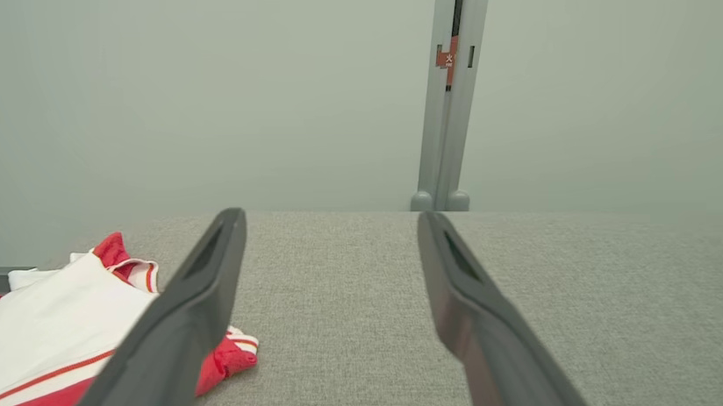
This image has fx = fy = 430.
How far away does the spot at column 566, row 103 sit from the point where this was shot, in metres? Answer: ~0.758 metres.
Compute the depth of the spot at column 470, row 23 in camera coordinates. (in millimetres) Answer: ~693 millimetres.
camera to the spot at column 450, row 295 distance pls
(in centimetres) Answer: ~8.3 centimetres.
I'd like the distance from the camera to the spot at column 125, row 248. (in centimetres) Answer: ~38.5 centimetres.
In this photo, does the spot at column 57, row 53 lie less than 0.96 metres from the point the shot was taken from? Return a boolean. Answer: True
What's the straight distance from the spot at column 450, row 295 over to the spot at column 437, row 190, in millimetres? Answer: ~746 millimetres.
